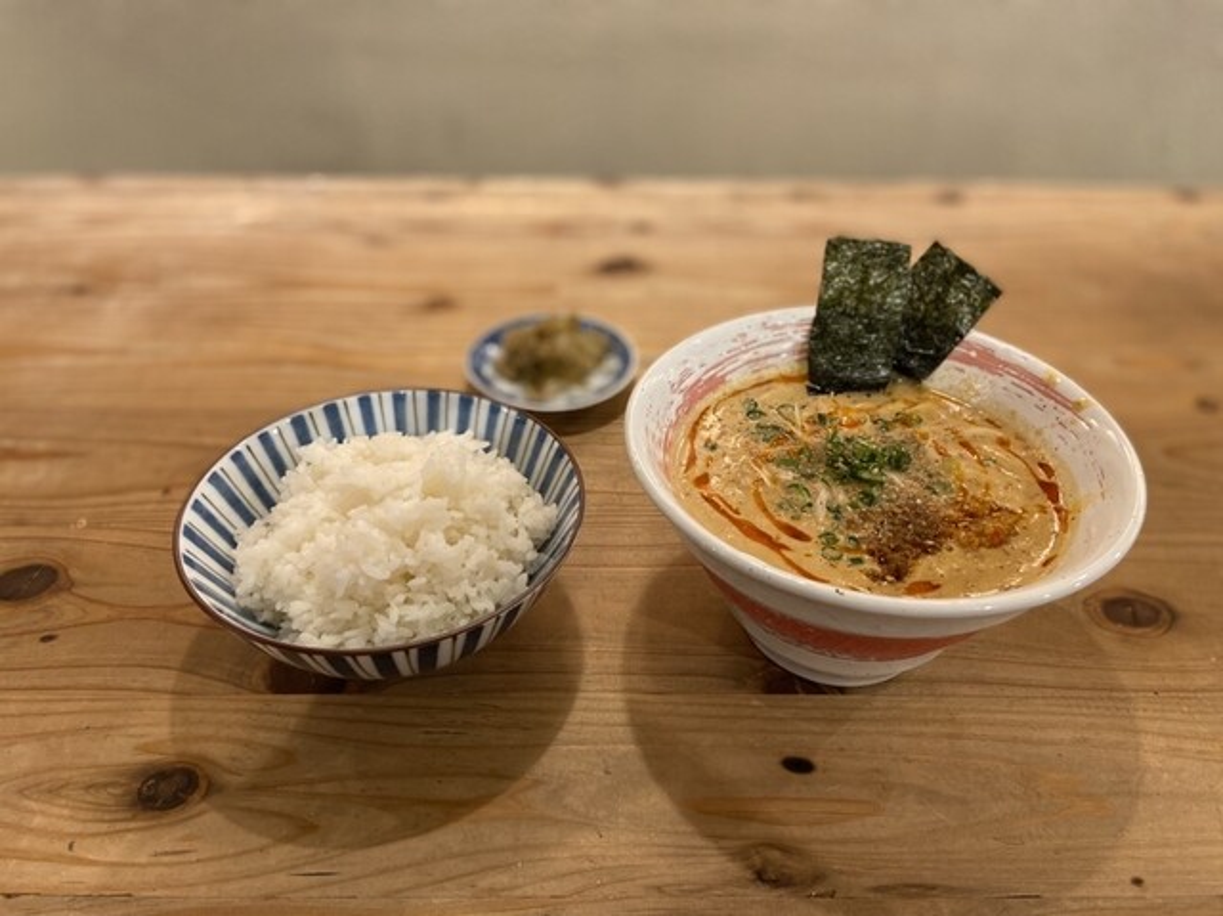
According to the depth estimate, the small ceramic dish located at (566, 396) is 27.1 inches from the camera.
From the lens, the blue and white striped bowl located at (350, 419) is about 23.0 inches away.
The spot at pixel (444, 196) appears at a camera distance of 35.1 inches.
